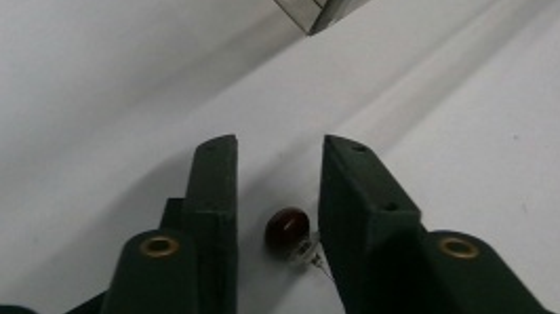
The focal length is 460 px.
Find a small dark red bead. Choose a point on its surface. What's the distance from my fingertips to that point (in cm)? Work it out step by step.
Where the fingertips would meet: at (279, 176), depth ≈ 11.4 cm
Small dark red bead: at (287, 228), depth ≈ 11.5 cm
Forward = object depth − fingertip depth = 11.5 − 11.4 = 0.1 cm
Right of the fingertips ≈ 0.2 cm
Down from the fingertips ≈ 1.3 cm
Distance = √(forward² + right² + down²) = √(0.1² + 0.2² + 1.3²) = 1.3 cm
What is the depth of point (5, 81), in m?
0.120
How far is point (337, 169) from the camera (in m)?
0.087
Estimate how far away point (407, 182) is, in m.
0.127
